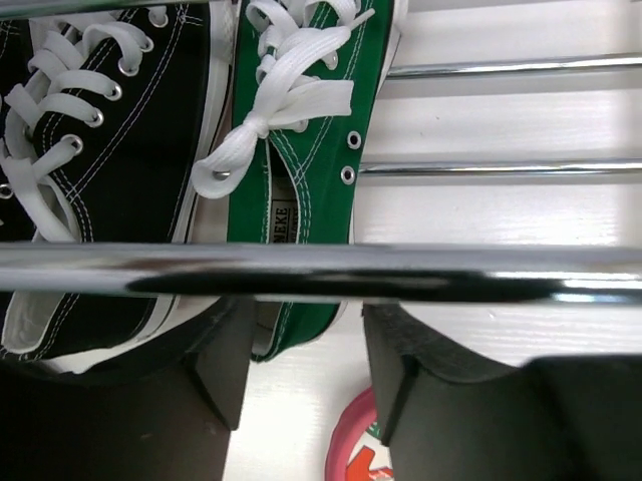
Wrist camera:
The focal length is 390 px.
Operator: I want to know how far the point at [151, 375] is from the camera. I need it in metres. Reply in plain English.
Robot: 0.064 metres.
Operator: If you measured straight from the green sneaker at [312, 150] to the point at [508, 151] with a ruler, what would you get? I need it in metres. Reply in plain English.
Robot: roughly 0.142 metres
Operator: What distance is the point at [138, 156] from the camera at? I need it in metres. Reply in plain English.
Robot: Roughly 0.192 metres.
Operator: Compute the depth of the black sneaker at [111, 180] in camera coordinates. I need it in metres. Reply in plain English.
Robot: 0.185 metres, roughly.
